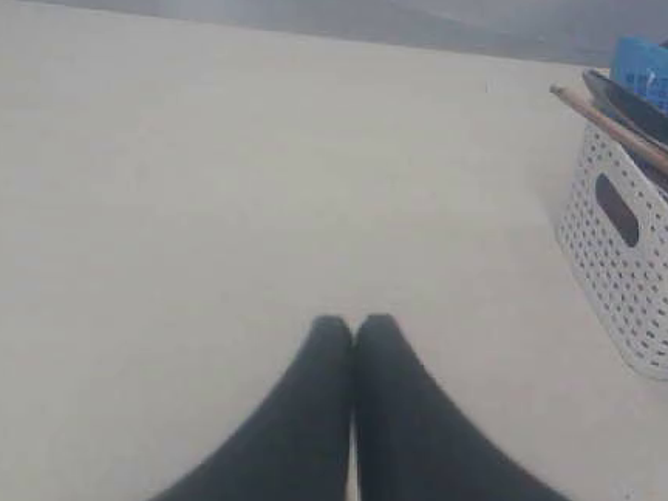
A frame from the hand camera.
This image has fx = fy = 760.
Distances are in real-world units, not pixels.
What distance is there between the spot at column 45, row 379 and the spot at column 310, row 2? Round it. 19 inches
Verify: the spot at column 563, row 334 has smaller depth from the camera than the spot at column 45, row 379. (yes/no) no
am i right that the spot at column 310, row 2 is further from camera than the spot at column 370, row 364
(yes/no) yes
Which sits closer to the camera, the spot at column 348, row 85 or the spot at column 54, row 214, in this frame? the spot at column 54, row 214
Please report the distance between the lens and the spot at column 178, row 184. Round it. 18 inches
